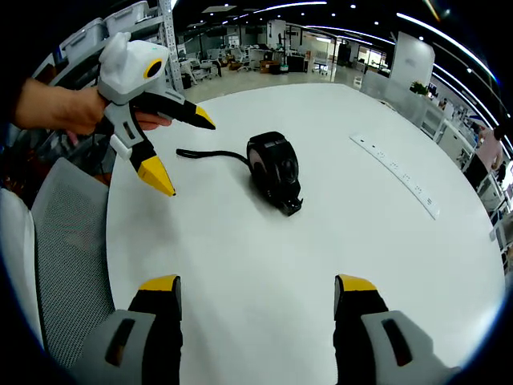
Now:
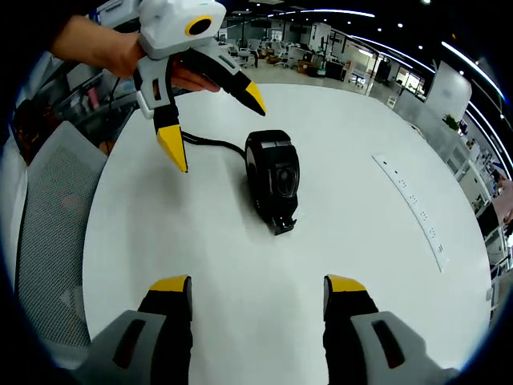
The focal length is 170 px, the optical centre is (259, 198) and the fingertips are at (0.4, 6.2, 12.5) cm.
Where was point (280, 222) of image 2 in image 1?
[290, 204]
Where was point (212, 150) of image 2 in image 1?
[212, 160]
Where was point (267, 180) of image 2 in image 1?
[275, 172]
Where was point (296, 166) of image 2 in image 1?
[293, 156]
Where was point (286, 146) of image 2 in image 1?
[284, 142]
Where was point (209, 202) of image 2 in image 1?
[220, 204]
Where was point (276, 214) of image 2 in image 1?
[284, 199]
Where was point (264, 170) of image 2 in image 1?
[271, 164]
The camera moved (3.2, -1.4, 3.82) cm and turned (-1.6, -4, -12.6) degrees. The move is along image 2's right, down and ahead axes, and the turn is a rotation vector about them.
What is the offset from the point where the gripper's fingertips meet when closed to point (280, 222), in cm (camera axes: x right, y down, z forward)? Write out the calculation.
In image 1: (290, 204)
Lens distortion: small
With the camera's turn undone = (290, 204) rotated by (1.6, 4, 12.6) degrees = (301, 207)
Disparity in x = 301 - 280 = 21 px
Pixels from centre = 301 - 259 = 42 px
Depth = (focal length * move right - pixels from centre * move ahead) / disparity = (170 * 3.2 - 42 * 3.82) / 21 = (544 - 160.44) / 21 = 383.56 / 21 = 18.3 cm
Right of the camera = (x - centre x) * depth / focal length = (280 - 259) * 18.3 / 170 = 2.3 cm
Down from the camera = (y - centre y) * depth / focal length = (222 - 198) * 18.3 / 170 = 2.6 cm
From the fingertips = (right, down, depth) - fingertips = (2.3, 2.6, 18.3) - (0.4, 6.2, 12.5) = (1.9, -3.6, 5.8) cm
Between the fingers? no
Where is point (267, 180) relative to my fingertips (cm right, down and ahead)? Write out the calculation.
In image 1: (275, 172)
Lens distortion: small
With the camera's turn undone = (275, 172) rotated by (1.6, 4, 12.6) degrees = (293, 172)
Disparity in x = 293 - 267 = 26 px
Pixels from centre = 293 - 259 = 34 px
Depth = (focal length * move right - pixels from centre * move ahead) / disparity = (170 * 3.2 - 34 * 3.82) / 26 = (544 - 129.88) / 26 = 414.12 / 26 = 15.9 cm
Right of the camera = (x - centre x) * depth / focal length = (267 - 259) * 15.9 / 170 = 0.7 cm
Down from the camera = (y - centre y) * depth / focal length = (180 - 198) * 15.9 / 170 = -1.7 cm
From the fingertips = (right, down, depth) - fingertips = (0.7, -1.7, 15.9) - (0.4, 6.2, 12.5) = (0.3, -7.9, 3.4) cm
Between the fingers? no
